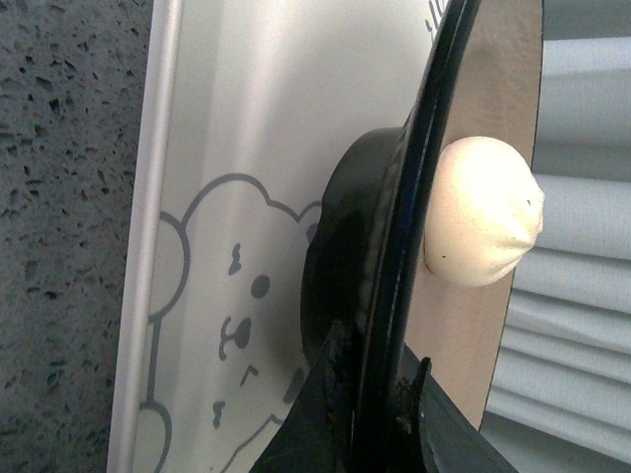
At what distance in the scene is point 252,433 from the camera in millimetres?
156

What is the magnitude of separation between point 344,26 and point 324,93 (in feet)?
0.105

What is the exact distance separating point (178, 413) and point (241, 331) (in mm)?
32

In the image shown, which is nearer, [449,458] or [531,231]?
[449,458]

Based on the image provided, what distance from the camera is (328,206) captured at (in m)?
0.157

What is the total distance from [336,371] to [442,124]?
4.9 centimetres

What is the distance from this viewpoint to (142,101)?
0.100 m

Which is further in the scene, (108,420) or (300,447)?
(108,420)

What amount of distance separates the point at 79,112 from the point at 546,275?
1.042 feet

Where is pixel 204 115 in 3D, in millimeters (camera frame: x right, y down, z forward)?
(-30, -33, 110)

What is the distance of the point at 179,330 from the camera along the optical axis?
4.44 inches

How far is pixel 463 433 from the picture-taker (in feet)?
0.207

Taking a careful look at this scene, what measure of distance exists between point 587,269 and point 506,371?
0.333ft

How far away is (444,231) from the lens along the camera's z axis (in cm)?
14.0

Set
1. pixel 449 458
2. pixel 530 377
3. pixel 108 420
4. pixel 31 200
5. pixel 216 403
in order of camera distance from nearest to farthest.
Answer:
pixel 449 458
pixel 31 200
pixel 108 420
pixel 216 403
pixel 530 377

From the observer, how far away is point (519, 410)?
1.034ft

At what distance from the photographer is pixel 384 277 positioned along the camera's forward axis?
6.6 centimetres

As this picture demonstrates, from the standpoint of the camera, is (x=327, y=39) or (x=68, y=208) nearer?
(x=68, y=208)

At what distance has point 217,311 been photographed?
126mm

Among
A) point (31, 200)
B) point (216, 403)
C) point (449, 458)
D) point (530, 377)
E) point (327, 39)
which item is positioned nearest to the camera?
point (449, 458)

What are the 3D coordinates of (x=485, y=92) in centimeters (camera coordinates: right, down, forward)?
(7.0, -5.9, 16.3)

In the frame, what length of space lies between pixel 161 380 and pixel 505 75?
17.0cm

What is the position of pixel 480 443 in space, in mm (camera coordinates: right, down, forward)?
(26, 33, 63)
